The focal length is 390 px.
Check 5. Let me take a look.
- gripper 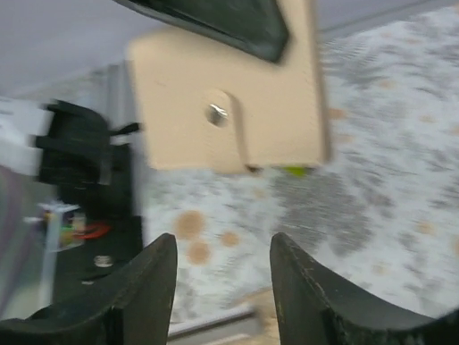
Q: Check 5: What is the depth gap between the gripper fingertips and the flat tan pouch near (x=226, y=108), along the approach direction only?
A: It's 6.8 centimetres.
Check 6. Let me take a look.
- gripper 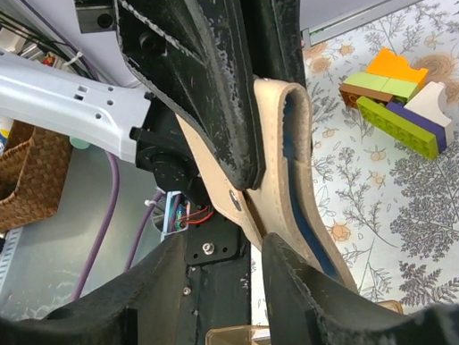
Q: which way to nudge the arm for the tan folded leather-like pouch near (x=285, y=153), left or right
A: I'd say right.
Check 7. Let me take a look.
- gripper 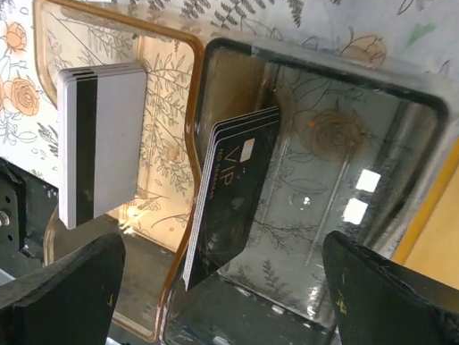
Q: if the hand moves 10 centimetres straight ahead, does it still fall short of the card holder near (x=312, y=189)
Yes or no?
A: no
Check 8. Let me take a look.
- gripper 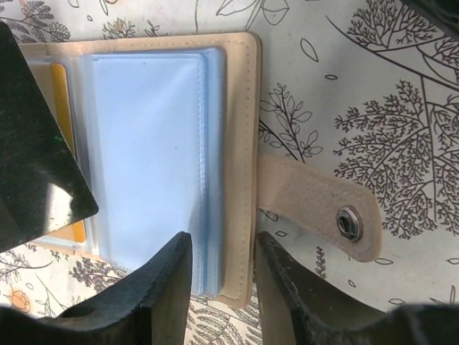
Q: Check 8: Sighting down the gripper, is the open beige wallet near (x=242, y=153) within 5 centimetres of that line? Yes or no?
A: yes
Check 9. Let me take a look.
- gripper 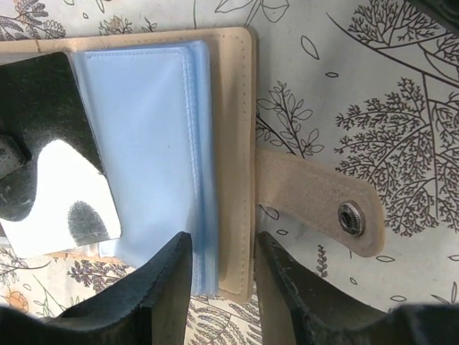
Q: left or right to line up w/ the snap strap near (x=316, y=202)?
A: Right, no doubt.
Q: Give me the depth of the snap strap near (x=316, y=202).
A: I'd estimate 13.2 centimetres.
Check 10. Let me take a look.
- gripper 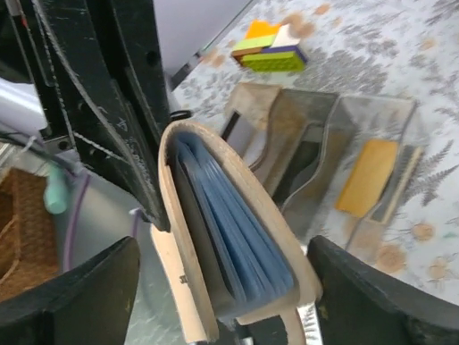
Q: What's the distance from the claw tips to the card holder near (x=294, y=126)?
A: Around 36.6 centimetres to the card holder near (x=294, y=126).
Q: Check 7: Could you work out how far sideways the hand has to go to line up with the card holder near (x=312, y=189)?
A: Roughly 4.7 centimetres right.
